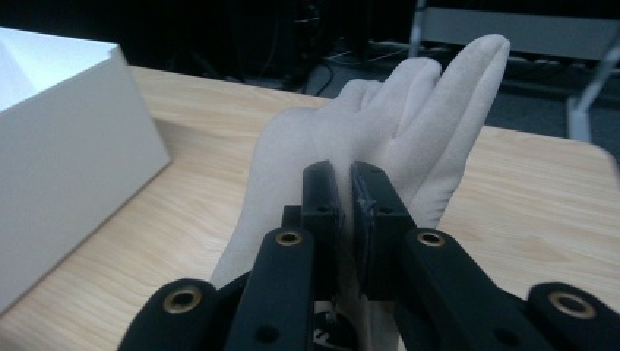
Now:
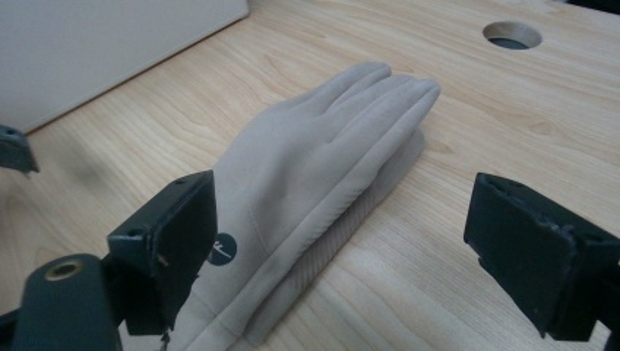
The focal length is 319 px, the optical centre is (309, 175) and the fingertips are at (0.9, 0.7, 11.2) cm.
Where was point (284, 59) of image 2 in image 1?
[214, 201]
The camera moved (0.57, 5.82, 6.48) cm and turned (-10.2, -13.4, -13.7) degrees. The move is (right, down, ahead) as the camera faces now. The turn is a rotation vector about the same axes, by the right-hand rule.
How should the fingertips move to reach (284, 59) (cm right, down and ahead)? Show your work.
In image 1: (214, 201)
Lens distortion: small
With the camera's turn undone = (214, 201) rotated by (10.2, 13.4, 13.7) degrees = (294, 131)
Disparity in y = 131 − 59 = 72 px
Pixels from centre = 131 − 175 = -44 px
Depth = (focal length × move down − pixels from centre × move ahead) ÷ disparity = (319 × 5.82 − (-44) × 6.48) ÷ 72 = (1856.58 − (-285.12)) ÷ 72 = 2141.7 ÷ 72 = 29.7 cm
Right of the camera = (x − centre x) × depth ÷ focal length = (284 − 309) × 29.7 ÷ 319 = -2.3 cm
Down from the camera = (y − centre y) × depth ÷ focal length = (59 − 175) × 29.7 ÷ 319 = -10.8 cm
Offset = (right, down, depth) − fingertips = (-2.3, -10.8, 29.7) − (0.9, 0.7, 11.2) = (-3.2, -11.5, 18.5) cm
Between the fingers? no
